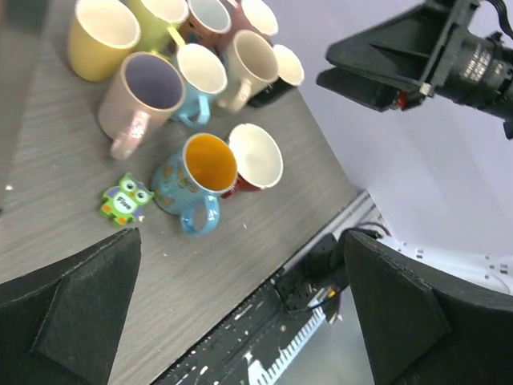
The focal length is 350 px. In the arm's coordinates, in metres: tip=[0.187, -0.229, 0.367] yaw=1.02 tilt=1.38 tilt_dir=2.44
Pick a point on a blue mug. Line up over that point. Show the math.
Blue mug: pixel (196, 188)
Going straight down, the gripper lands at: (67, 316)
Error right in the picture ≈ 0.101 m
Error up in the picture ≈ 0.153 m
Picture right, in the arm's axes = (cos(yaw), sin(yaw)) = (cos(1.02), sin(1.02)) = (0.523, 0.852)
Picture up, in the arm's axes = (-sin(yaw), cos(yaw)) = (-0.852, 0.523)
Move = error right · picture right + error up · picture up = 0.101 · (0.523, 0.852) + 0.153 · (-0.852, 0.523) = (-0.078, 0.166) m
Target = tip + move = (0.187, -0.229) + (-0.078, 0.166) = (0.109, -0.063) m
Length of the move = √((-0.078)² + 0.166²) = 0.183 m
Lined up before the move (within 0.02 m)? 0.183 ≥ 0.02, so no
